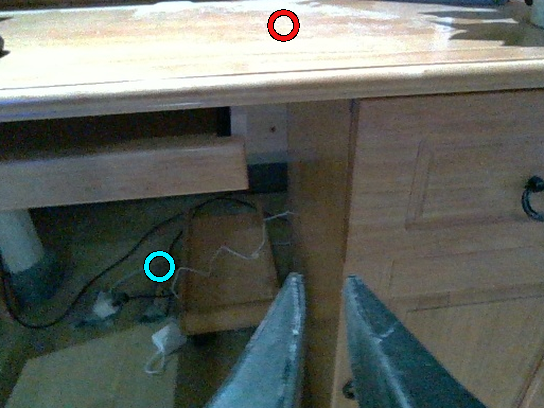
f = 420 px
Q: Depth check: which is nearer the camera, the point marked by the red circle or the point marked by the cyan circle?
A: The point marked by the red circle
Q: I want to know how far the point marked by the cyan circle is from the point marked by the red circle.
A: 97.3cm
